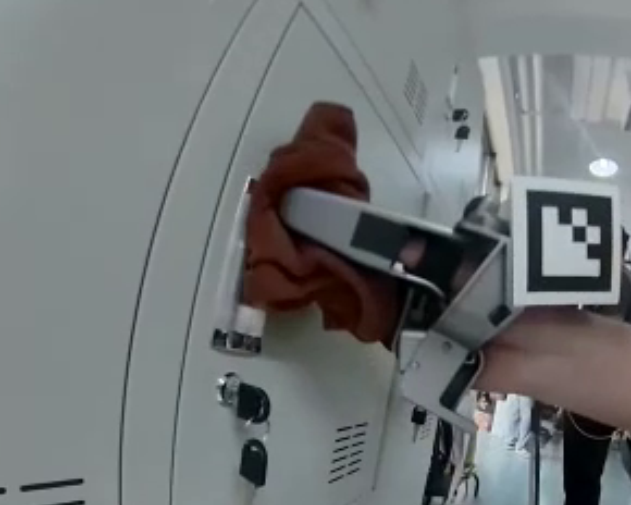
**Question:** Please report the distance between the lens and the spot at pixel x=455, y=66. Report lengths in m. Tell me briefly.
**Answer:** Close to 0.548 m.

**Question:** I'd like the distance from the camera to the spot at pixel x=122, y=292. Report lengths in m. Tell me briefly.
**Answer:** I'd say 0.145 m.

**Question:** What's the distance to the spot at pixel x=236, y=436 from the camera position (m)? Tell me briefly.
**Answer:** 0.184 m or so.

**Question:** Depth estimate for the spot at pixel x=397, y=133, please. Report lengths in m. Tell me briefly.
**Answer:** Approximately 0.362 m.

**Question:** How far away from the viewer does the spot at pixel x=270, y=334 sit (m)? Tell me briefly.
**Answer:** Estimated at 0.216 m.

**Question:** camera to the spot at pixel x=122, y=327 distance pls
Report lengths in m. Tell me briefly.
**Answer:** Maybe 0.143 m.

